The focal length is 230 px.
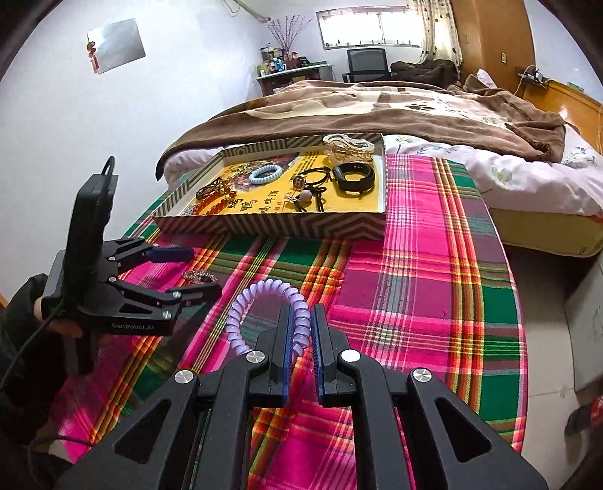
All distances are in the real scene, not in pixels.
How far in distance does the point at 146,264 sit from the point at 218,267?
13.2cm

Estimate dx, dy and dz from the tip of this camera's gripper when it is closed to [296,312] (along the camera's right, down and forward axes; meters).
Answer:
(-0.003, -0.004, -0.006)

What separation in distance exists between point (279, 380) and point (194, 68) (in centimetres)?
213.5

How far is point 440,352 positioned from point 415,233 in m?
0.124

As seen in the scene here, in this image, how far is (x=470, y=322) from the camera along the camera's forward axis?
0.453ft

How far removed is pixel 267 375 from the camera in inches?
2.82

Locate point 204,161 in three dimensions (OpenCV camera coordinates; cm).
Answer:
(-31.8, -30.6, 68.8)

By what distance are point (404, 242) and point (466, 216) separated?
0.318 feet

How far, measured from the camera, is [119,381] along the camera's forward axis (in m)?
0.154

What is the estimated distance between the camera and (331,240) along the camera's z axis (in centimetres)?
23.3

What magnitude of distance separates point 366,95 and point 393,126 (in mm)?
521

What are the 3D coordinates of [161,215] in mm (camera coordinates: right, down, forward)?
(-220, -60, 320)

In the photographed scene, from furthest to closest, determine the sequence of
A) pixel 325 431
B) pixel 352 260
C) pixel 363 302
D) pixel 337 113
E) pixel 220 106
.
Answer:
pixel 220 106, pixel 337 113, pixel 352 260, pixel 363 302, pixel 325 431

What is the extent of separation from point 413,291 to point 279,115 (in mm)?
889

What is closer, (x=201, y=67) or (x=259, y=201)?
(x=259, y=201)

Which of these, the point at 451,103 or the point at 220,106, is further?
the point at 220,106

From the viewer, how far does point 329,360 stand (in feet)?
0.251

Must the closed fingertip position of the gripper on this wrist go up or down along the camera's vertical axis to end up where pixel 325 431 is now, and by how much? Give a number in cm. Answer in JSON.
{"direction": "down", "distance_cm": 7.6}

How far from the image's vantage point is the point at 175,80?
1.180 metres

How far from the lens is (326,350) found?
0.082 meters

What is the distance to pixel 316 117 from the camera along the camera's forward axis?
29.88 inches

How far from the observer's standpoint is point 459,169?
28.6cm

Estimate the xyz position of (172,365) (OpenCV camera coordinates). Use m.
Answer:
(-0.113, 0.099, 0.165)

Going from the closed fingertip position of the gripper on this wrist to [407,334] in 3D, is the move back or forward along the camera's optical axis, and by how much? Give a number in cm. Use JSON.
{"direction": "forward", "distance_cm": 2.0}

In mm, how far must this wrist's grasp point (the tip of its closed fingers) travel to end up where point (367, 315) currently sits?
65

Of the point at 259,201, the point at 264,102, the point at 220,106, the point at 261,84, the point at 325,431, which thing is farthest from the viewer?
the point at 261,84
